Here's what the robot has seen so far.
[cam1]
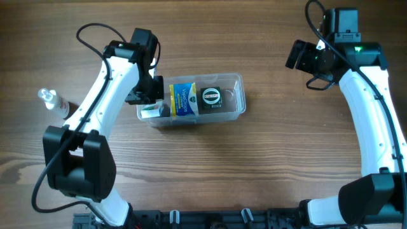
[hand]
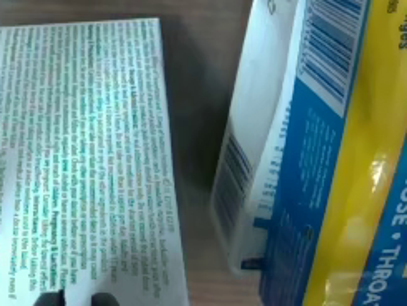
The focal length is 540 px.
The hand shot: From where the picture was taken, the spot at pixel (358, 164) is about 125 millimeters away.
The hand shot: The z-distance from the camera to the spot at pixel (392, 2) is 107 millimeters.
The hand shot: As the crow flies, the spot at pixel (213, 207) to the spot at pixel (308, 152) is 73 millimeters.
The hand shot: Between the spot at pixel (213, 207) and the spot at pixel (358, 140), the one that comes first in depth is the spot at pixel (358, 140).
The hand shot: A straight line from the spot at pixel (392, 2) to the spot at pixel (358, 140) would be 29 millimeters long.
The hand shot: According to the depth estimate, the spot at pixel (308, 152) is 134 millimeters from the camera.
